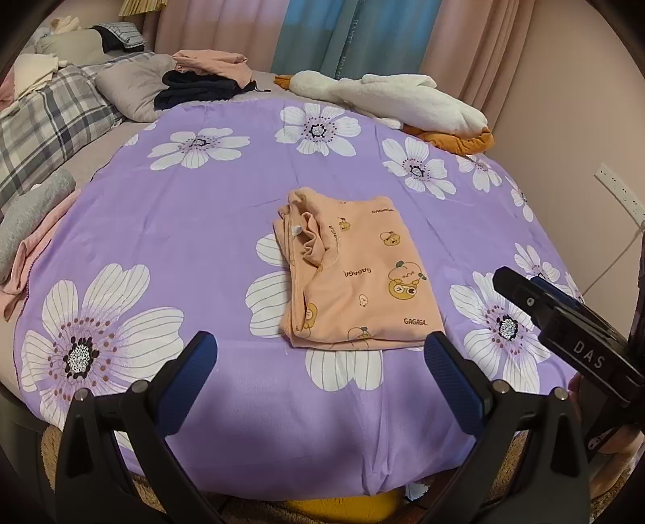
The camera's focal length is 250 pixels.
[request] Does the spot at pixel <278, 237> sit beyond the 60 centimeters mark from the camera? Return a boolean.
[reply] False
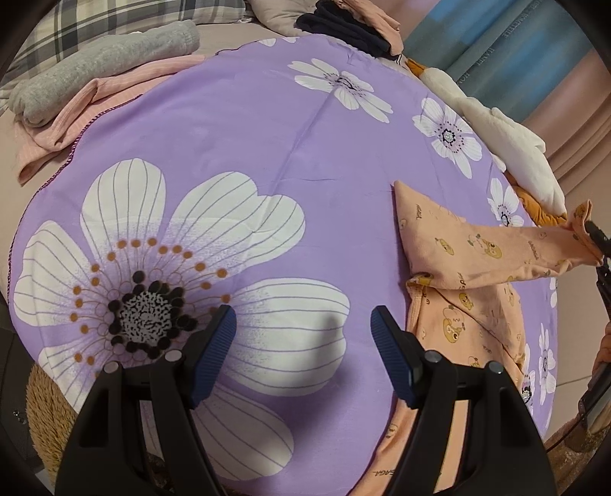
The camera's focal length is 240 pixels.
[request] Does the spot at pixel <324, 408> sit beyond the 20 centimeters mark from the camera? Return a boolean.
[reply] False
